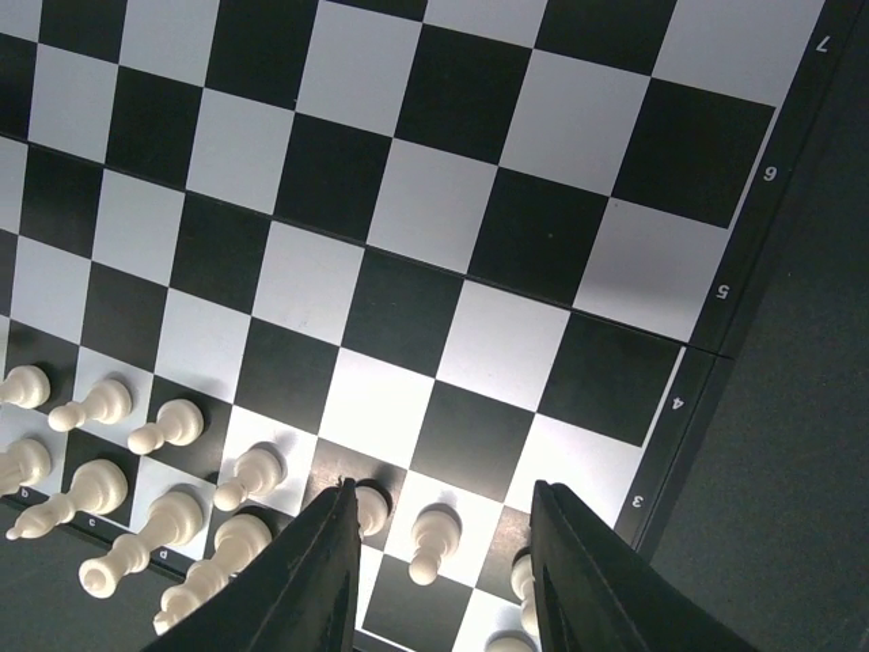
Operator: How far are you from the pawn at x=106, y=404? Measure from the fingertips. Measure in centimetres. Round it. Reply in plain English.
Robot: Estimated at 14 cm.
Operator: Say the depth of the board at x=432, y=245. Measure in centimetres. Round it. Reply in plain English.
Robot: Somewhere near 15 cm.
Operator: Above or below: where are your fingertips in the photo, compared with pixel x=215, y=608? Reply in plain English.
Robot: In the photo, the fingertips are above pixel x=215, y=608.
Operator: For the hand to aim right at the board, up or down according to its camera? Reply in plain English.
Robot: Move the hand up.
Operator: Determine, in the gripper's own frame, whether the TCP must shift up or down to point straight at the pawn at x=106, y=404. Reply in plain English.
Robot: It's down.
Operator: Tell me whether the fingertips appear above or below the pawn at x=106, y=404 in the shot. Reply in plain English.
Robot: In the shot, the fingertips are below the pawn at x=106, y=404.
